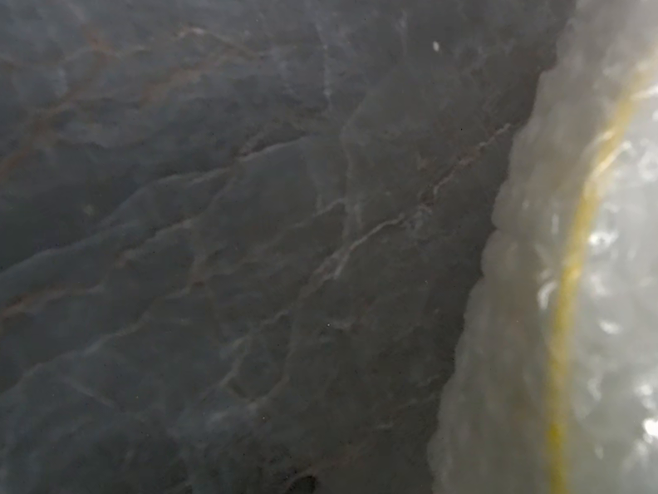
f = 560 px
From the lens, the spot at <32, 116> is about 9.3cm away.
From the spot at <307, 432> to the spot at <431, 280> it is 3.4cm.
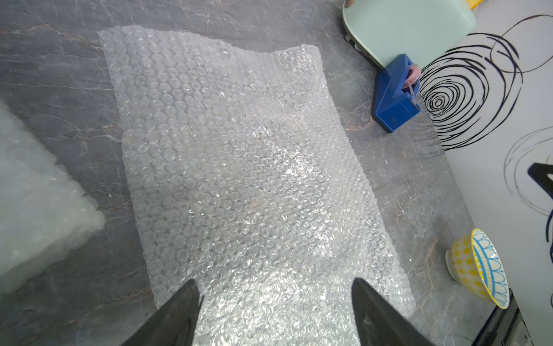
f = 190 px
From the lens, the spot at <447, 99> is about 59.0cm away.
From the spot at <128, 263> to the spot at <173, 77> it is 15.7cm.
